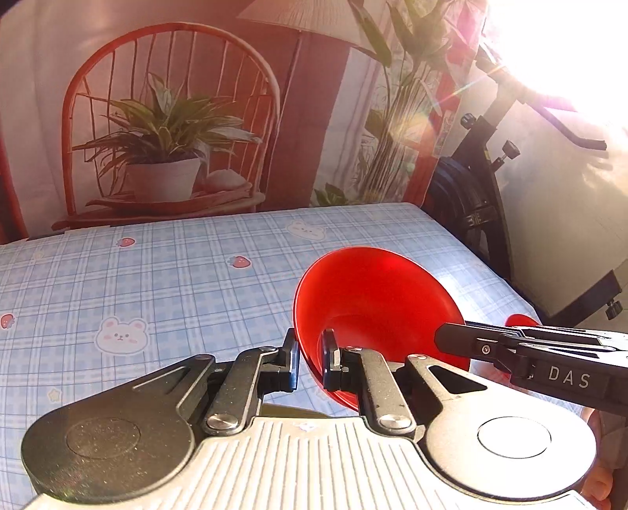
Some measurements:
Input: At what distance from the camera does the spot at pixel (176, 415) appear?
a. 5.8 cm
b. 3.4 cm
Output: a.
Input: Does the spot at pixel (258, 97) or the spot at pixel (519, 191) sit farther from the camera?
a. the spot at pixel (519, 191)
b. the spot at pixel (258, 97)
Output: a.
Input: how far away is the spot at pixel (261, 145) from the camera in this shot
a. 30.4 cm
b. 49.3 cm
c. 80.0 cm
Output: b.
